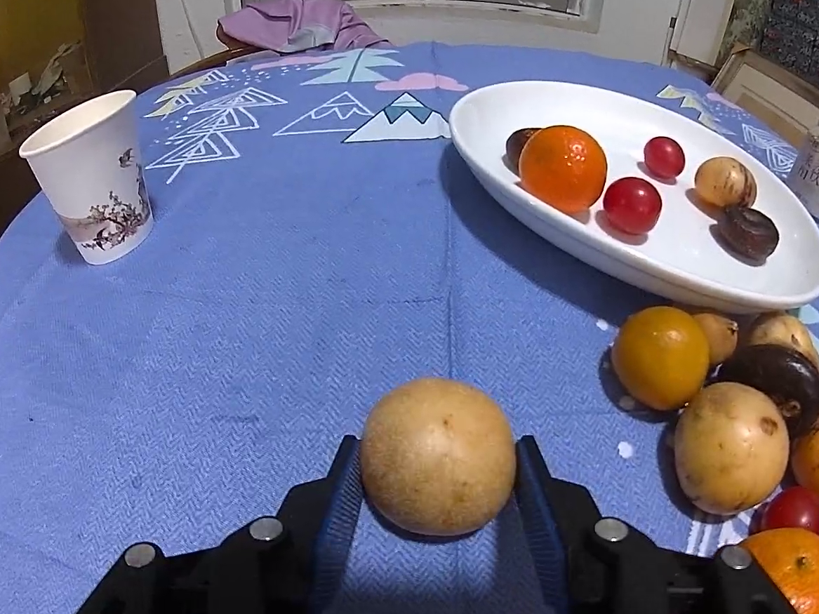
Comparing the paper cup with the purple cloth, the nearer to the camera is the paper cup.
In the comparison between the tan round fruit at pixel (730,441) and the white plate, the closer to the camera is the tan round fruit.
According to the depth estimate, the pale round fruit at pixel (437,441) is 4.1 inches from the camera.
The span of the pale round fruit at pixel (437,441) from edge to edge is 1.6 inches.
